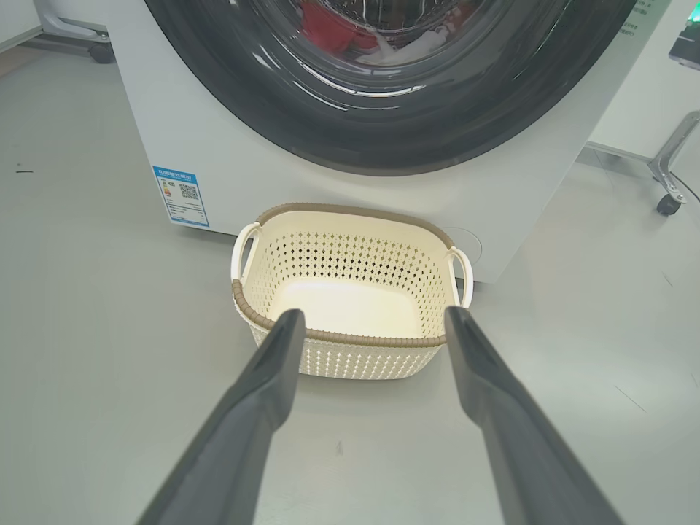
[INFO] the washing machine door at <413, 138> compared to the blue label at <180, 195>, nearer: The washing machine door
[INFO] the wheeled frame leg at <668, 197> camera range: 925 mm
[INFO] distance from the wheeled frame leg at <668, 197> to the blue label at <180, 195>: 1207 mm
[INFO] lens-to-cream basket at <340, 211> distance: 531 mm
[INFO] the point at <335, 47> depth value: 426 mm
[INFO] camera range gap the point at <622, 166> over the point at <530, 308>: 481 mm
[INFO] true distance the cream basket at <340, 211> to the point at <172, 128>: 255 mm
